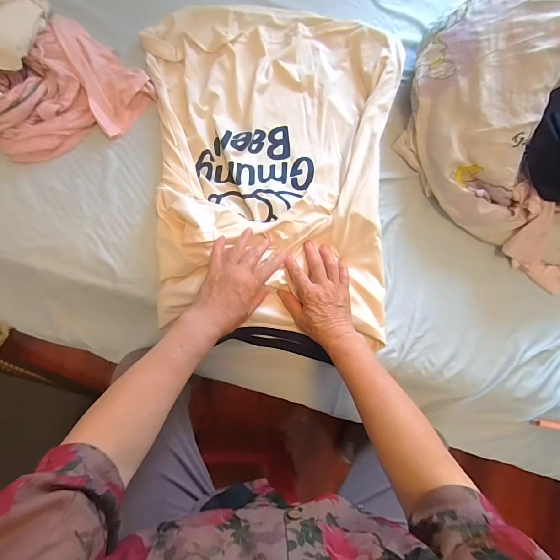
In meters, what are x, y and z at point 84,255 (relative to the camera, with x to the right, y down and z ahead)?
(-0.302, -0.038, 0.501)

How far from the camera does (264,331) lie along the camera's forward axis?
552mm

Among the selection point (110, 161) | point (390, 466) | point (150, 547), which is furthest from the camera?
point (110, 161)

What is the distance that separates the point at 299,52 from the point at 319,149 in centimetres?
18.0

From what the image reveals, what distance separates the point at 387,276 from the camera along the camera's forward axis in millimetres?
574

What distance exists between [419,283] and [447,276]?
0.052m

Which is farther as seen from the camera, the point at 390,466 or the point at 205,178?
the point at 205,178

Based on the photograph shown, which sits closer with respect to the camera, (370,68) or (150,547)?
(150,547)

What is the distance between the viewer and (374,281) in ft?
1.820

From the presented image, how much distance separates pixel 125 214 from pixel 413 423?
48.6 centimetres

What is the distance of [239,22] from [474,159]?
0.459 metres

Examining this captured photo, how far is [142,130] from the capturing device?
53.2cm

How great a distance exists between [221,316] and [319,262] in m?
0.182

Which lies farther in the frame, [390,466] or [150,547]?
[390,466]

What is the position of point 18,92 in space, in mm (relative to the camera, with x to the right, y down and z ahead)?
(-366, -263, 443)

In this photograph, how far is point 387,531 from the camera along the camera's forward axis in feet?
1.035

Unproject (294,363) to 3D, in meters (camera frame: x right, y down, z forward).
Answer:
(0.026, 0.159, 0.647)

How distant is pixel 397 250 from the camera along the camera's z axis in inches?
22.92

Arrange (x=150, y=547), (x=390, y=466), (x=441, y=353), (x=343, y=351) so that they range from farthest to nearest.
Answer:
(x=441, y=353) > (x=343, y=351) > (x=390, y=466) > (x=150, y=547)

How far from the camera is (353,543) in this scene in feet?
0.997

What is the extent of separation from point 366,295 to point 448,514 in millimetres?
295

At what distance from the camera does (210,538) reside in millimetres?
289

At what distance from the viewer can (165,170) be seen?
1.659 feet
